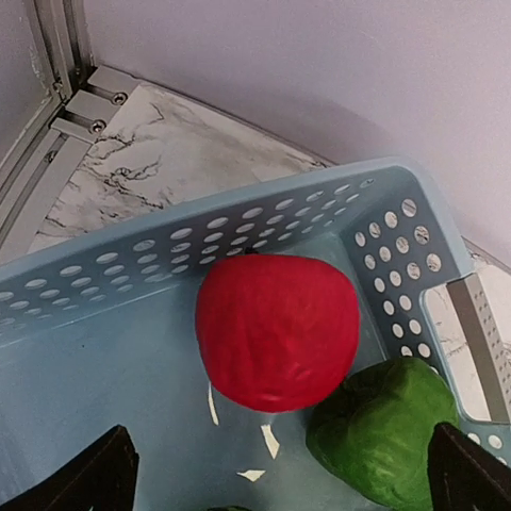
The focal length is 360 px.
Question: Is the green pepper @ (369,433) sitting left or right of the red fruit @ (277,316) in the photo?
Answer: Right.

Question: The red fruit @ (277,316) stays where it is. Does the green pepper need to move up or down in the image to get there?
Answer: Up.

